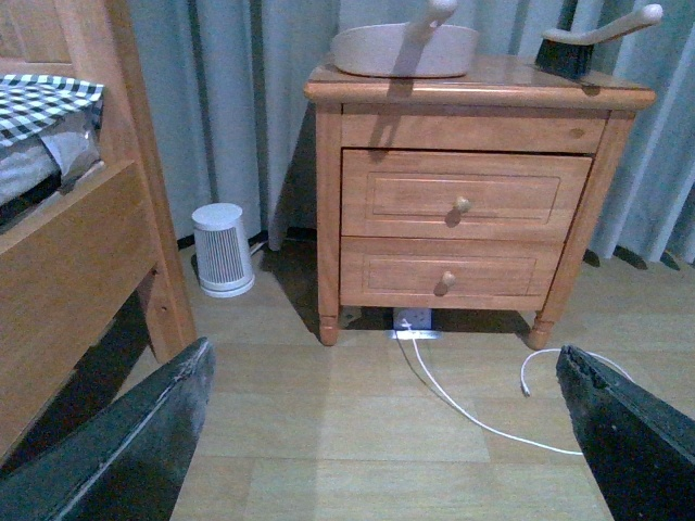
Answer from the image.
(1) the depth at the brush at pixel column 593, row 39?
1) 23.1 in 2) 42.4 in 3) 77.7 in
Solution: 1
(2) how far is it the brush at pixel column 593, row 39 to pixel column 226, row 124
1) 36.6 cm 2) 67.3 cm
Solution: 2
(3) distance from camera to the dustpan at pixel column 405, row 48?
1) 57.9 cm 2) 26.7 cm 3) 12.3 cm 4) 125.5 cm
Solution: 1
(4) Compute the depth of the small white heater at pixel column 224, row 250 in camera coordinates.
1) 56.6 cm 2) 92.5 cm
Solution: 2
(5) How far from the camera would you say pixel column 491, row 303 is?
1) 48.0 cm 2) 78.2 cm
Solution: 2
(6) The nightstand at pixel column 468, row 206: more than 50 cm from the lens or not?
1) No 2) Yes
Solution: 2
